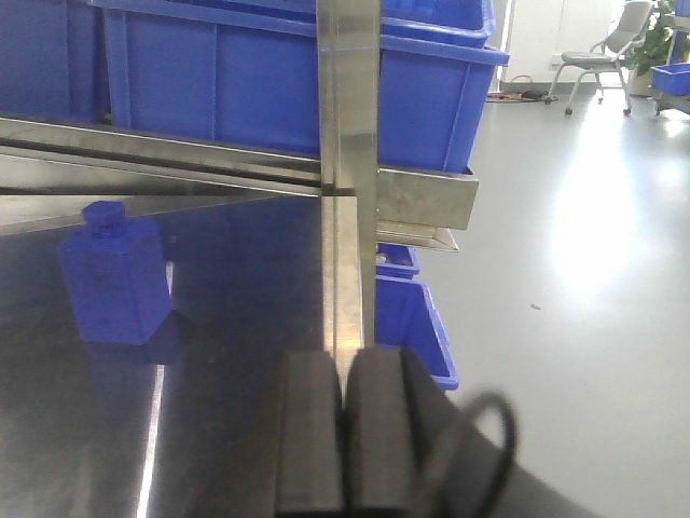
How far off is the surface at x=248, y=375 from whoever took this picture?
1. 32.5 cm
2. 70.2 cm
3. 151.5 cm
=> 1.
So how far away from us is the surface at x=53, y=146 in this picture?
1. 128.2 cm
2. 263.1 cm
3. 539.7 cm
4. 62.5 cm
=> 4.
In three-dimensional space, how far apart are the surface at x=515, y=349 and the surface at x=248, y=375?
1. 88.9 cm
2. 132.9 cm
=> 2.
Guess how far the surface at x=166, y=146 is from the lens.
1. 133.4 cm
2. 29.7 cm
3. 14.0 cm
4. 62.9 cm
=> 4.
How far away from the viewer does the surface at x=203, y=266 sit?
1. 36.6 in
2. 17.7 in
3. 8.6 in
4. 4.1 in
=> 2.
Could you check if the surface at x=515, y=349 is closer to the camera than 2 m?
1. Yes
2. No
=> 1.
